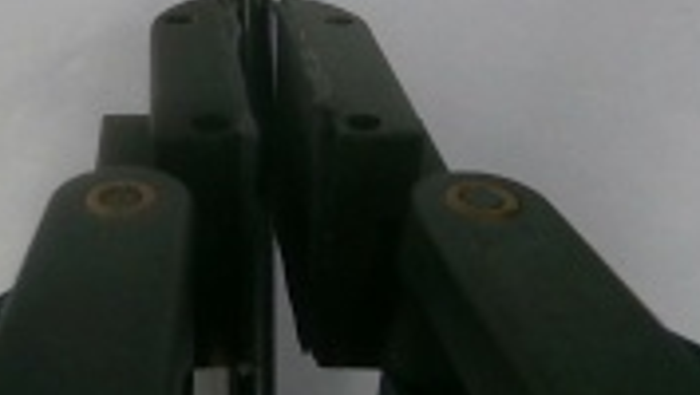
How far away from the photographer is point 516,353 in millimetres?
65

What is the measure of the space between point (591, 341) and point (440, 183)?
0.078 feet

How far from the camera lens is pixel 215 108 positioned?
86 mm

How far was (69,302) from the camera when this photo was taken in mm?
64

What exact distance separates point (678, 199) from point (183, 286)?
0.268 ft

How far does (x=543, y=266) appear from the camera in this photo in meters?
0.075

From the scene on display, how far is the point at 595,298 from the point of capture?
7.2 cm

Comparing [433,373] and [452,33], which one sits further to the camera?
[452,33]

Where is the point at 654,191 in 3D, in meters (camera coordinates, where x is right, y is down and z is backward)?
(0.041, -0.001, -0.125)

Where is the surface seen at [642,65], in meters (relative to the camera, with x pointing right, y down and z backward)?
(0.039, -0.018, -0.123)

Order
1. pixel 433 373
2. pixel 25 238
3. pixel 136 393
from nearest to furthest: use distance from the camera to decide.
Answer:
1. pixel 136 393
2. pixel 433 373
3. pixel 25 238

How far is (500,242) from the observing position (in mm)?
78

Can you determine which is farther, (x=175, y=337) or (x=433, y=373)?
(x=433, y=373)

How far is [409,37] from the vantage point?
115 millimetres

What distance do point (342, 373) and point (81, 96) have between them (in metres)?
0.049

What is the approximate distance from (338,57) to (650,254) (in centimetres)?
5.8

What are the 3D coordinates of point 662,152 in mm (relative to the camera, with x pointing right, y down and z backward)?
(42, -6, -125)

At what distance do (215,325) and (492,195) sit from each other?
0.031 meters

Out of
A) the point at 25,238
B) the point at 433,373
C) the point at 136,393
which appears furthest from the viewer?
the point at 25,238

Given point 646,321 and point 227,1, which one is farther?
point 227,1

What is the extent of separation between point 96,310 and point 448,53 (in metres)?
0.067

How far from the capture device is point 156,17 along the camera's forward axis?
0.106 metres

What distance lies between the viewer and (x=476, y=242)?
3.05 inches
